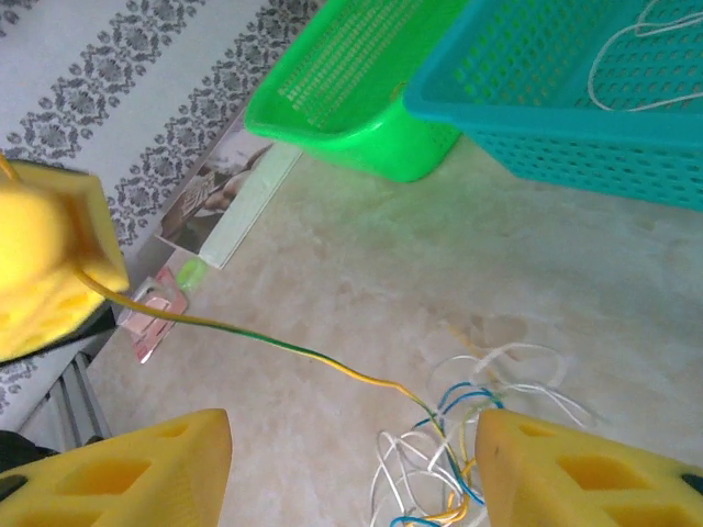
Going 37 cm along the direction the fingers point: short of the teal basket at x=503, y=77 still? No
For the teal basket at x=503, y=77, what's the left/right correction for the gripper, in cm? 11.2 cm to the right
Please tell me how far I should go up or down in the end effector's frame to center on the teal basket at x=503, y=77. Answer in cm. 6.2 cm up
